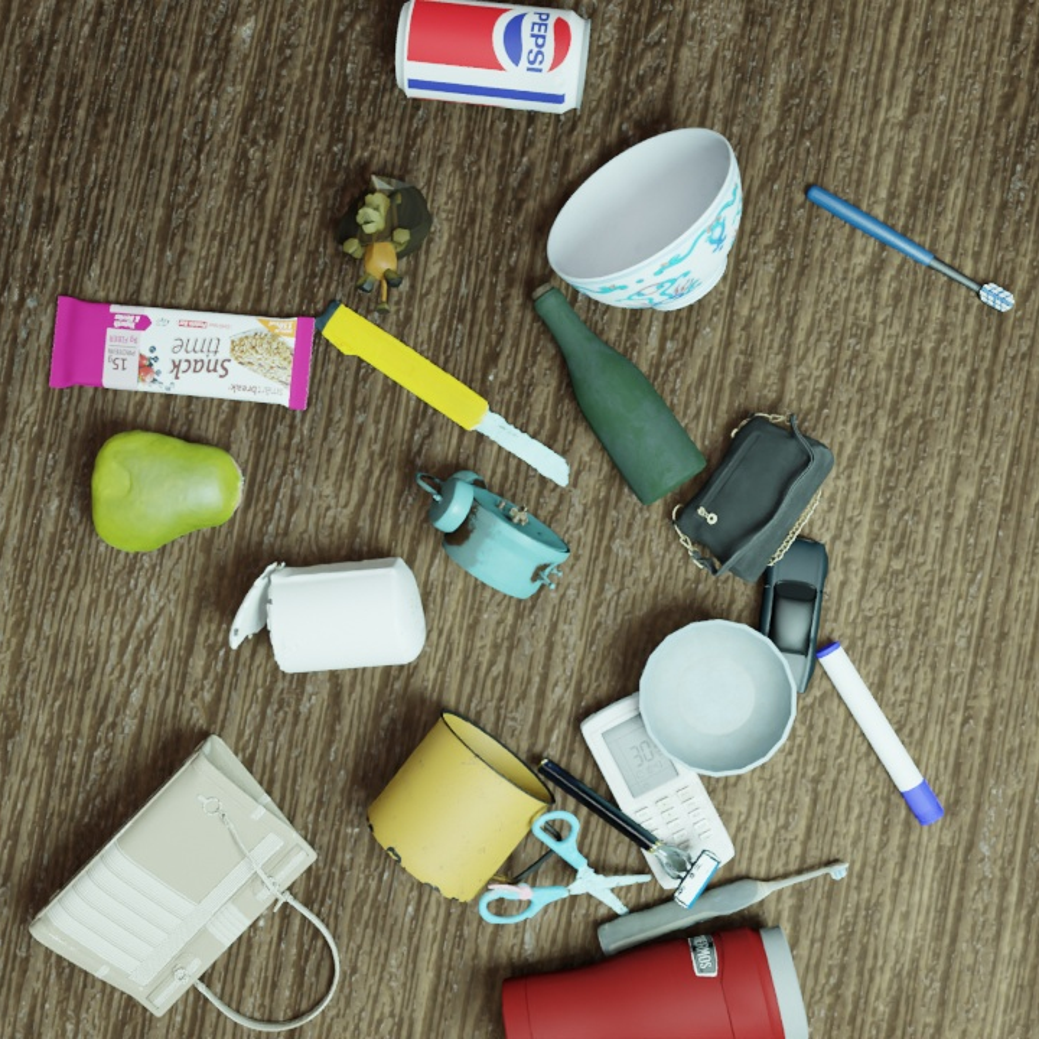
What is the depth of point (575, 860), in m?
0.915
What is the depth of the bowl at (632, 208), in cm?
92.8
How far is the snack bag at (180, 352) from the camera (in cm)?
98.6
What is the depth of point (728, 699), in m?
0.904
